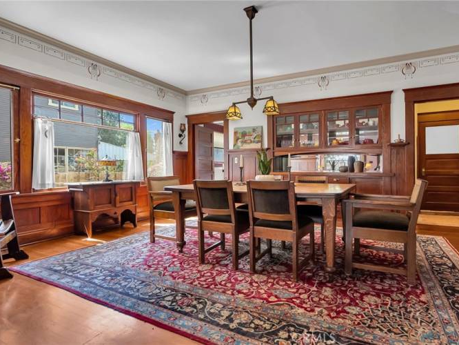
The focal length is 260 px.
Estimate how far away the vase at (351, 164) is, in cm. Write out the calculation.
Opposite edges: (352, 155), (349, 172)
True size ≈ 31.8 cm
Size in the image = √((352 − 349)² + (172 − 155)²) = 17 px
Depth = focal length × true size ÷ size in the image = 260 × 31.8 ÷ 17 = 486.4 cm
